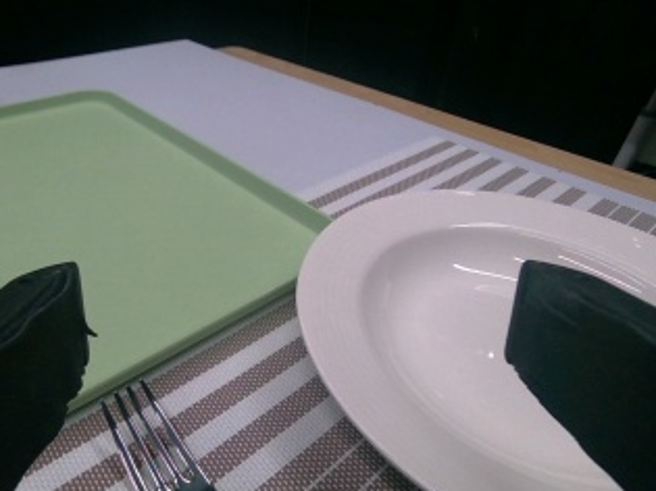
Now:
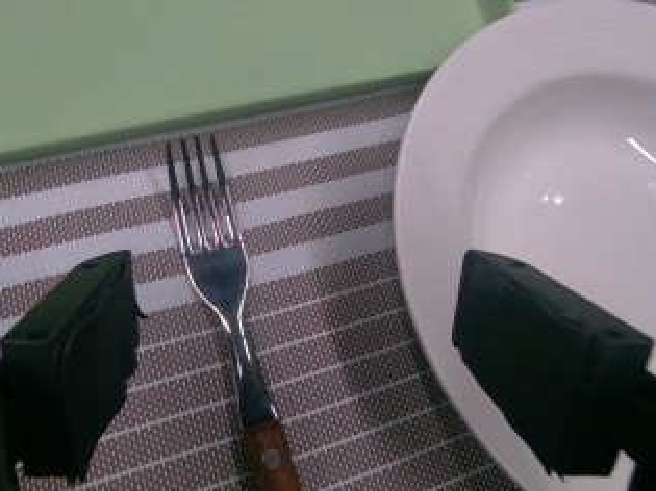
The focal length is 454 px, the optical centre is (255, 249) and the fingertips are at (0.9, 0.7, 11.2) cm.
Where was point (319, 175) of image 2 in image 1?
[251, 385]
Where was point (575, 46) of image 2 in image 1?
[383, 225]
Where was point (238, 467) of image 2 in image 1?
out of view
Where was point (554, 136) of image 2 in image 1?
[408, 280]
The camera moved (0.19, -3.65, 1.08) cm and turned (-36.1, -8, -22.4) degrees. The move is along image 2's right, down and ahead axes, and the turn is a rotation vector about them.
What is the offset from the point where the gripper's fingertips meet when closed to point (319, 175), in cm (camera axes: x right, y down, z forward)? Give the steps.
Match in image 1: (251, 385)
Lens distortion: small
Without the rotation = (251, 385) rotated by (36.1, 8, 22.4) degrees = (321, 97)
Parallax in y = 97 - 175 = -78 px
Pixels from centre = 97 - 249 = -152 px
Depth = (focal length * move down - pixels from centre * move ahead) / parallax = (454 * (-3.65) - (-152) * 1.08) / (-78) = (-1657.1 - (-164.16)) / (-78) = -1492.94 / (-78) = 19.1 cm
Right of the camera = (x - centre x) * depth / focal length = (319 - 255) * 19.1 / 454 = 2.7 cm
Down from the camera = (y - centre y) * depth / focal length = (175 - 249) * 19.1 / 454 = -3.1 cm
Offset = (right, down, depth) - fingertips = (2.7, -3.1, 19.1) - (0.9, 0.7, 11.2) = (1.8, -3.8, 7.9) cm
Between the fingers? no
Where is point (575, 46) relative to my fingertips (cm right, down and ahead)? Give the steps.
Match in image 1: (383, 225)
Lens distortion: small
Without the rotation = (383, 225) rotated by (36.1, 8, 22.4) degrees = (562, -31)
Parallax in y = -31 - 46 = -77 px
Pixels from centre = -31 - 249 = -280 px
Depth = (focal length * move down - pixels from centre * move ahead) / parallax = (454 * (-3.65) - (-280) * 1.08) / (-77) = (-1657.1 - (-302.4)) / (-77) = -1354.7 / (-77) = 17.6 cm
Right of the camera ≈ 12.5 cm
Down from the camera ≈ -8.0 cm
Offset = (right, down, depth) - fingertips = (12.5, -8.0, 17.6) - (0.9, 0.7, 11.2) = (11.6, -8.7, 6.4) cm
Between the fingers? no
